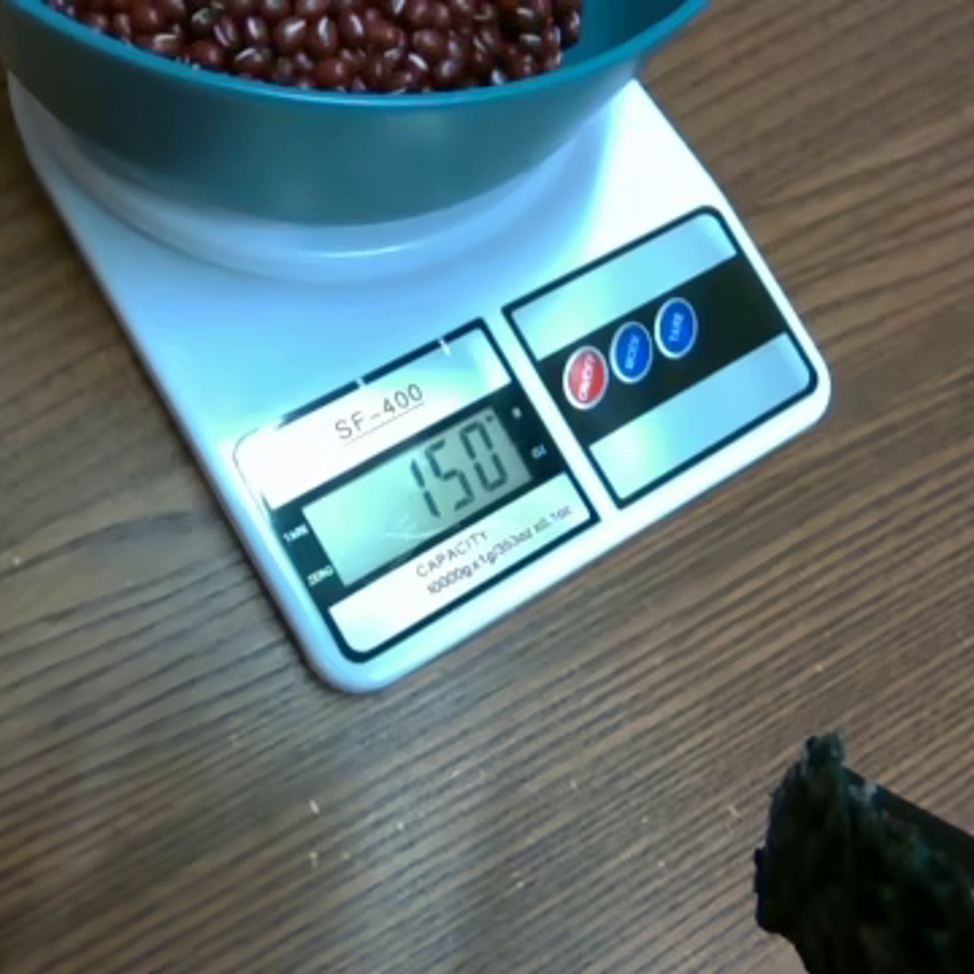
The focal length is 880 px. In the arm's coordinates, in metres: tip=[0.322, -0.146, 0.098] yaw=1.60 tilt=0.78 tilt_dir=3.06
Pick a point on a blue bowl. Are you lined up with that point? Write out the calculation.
Blue bowl: at (247, 147)
Going straight down, the gripper lands at: (310, 788)
Error right in the image ≈ -0.018 m
Error up in the image ≈ 0.099 m
Image right, in the arm's axes = (cos(yaw), sin(yaw)) = (cos(1.60), sin(1.60)) = (-0.029, 1.000)
Image up, in the arm's axes = (-sin(yaw), cos(yaw)) = (-1.000, -0.029)
Move = error right × image right + error up × image up = -0.018 × (-0.029, 1.000) + 0.099 × (-1.000, -0.029) = (-0.098, -0.021) m
Target = tip + move = (0.322, -0.146) + (-0.098, -0.021) = (0.224, -0.167) m
Distance to move = √((-0.098)² + (-0.021)²) = 0.100 m
Lined up (within 0.02 m)? 0.100 ≥ 0.02, so no
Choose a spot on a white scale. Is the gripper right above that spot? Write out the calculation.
White scale: at (469, 380)
Going straight down, the gripper lands at: (310, 788)
Error right in the image ≈ 0.033 m
Error up in the image ≈ 0.091 m
Image right, in the arm's axes = (cos(yaw), sin(yaw)) = (cos(1.60), sin(1.60)) = (-0.029, 1.000)
Image up, in the arm's axes = (-sin(yaw), cos(yaw)) = (-1.000, -0.029)
Move = error right × image right + error up × image up = 0.033 × (-0.029, 1.000) + 0.091 × (-1.000, -0.029) = (-0.092, 0.030) m
Target = tip + move = (0.322, -0.146) + (-0.092, 0.030) = (0.230, -0.116) m
Distance to move = √((-0.092)² + 0.030²) = 0.097 m
Lined up (within 0.02 m)? 0.097 ≥ 0.02, so no
